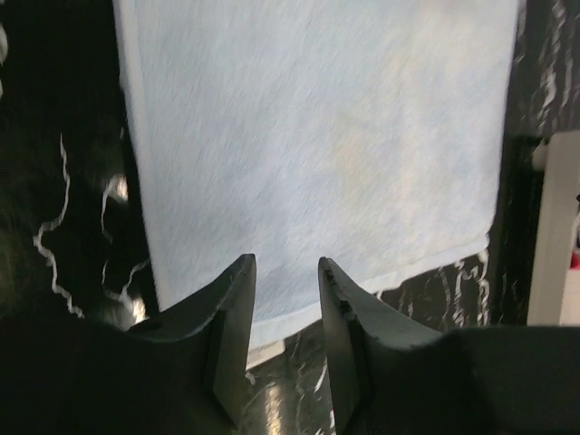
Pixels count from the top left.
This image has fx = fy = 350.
Input: Please report the distance between the lens and the cloth near (316, 154). Tell me briefly.
Output: I'd estimate 210 mm.
Input: What's the depth of the point at (261, 224) in this frame? Tell me briefly.
Output: The depth is 193 mm.
Input: what is distance between the point at (53, 159) and the cloth near (316, 154)
Tell me briefly.
Output: That's roughly 132 mm.
